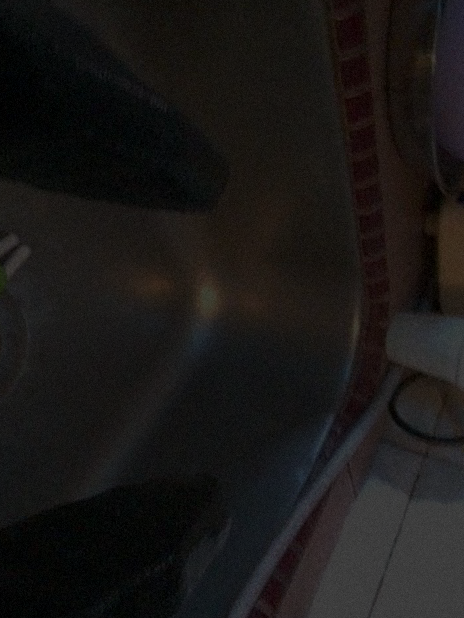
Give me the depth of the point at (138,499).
I'd estimate 9.2 cm.

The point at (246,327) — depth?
40.7 cm or so.

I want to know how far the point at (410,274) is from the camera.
I'd estimate 41.1 cm.

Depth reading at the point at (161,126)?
Somewhere near 7.2 cm.

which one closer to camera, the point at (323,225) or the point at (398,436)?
Looks like the point at (323,225).

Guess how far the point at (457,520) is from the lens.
38.0 cm, roughly.

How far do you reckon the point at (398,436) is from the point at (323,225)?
Roughly 19.5 cm.

